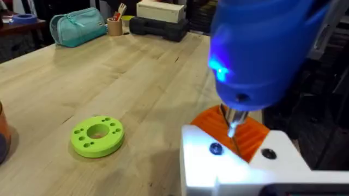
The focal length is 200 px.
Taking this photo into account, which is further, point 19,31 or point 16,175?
point 19,31

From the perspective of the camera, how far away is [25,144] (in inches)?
13.13

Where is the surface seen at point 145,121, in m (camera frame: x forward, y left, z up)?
(0.412, 0.056, -0.044)

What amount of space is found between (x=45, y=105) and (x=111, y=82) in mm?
160

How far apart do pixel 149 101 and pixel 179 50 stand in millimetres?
351

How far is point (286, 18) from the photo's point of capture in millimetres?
73

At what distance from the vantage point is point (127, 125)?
0.396 metres

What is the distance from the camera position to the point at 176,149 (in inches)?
14.16

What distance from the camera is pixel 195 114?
44.7cm

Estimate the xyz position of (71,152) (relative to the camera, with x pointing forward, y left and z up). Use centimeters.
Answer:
(33.0, 16.8, -8.8)

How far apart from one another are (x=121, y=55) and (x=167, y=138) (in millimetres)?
400

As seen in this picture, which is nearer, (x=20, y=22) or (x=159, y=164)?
(x=159, y=164)

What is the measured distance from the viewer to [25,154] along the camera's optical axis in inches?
12.51

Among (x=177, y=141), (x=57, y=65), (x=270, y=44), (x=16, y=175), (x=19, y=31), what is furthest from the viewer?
(x=19, y=31)

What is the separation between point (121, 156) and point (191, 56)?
480 millimetres

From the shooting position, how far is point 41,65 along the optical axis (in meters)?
0.554

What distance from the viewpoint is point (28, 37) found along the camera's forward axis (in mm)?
2012
